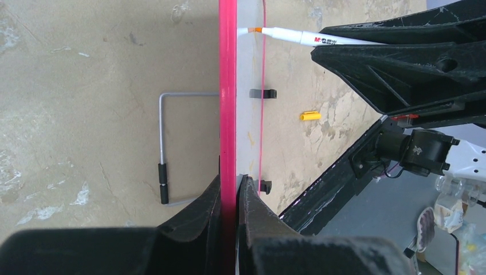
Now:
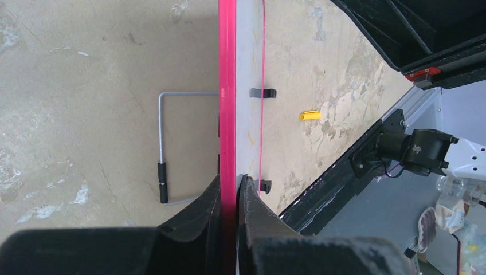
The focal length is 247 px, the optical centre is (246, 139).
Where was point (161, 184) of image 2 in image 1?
[161, 184]
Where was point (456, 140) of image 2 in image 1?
[457, 141]
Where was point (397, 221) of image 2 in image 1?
[396, 221]
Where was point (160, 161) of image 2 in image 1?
[161, 162]
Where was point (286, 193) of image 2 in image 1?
[286, 194]
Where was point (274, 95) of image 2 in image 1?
[274, 96]
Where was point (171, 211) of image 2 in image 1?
[172, 211]
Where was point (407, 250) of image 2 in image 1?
[406, 249]
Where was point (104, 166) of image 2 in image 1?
[104, 167]
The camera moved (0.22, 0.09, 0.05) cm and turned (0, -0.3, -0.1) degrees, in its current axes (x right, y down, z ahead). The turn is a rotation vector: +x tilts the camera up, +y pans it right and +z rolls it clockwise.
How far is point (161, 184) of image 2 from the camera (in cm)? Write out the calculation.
Match in image 1: (161, 184)
Lens distortion: small
Without the rotation = (161, 184) rotated by (0, 0.3, 0.1) degrees = (162, 184)
Parallax in x = 162 - 161 = 1 px, too small to triangulate
Depth ≈ 32.6 cm
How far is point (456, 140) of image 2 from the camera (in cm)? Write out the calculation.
Match in image 1: (457, 141)
Lens distortion: small
Without the rotation = (457, 141) rotated by (0, 0.3, 0.1) degrees = (459, 141)
Parallax in x = 459 - 456 = 3 px, too small to triangulate
Depth ≈ 43.5 cm
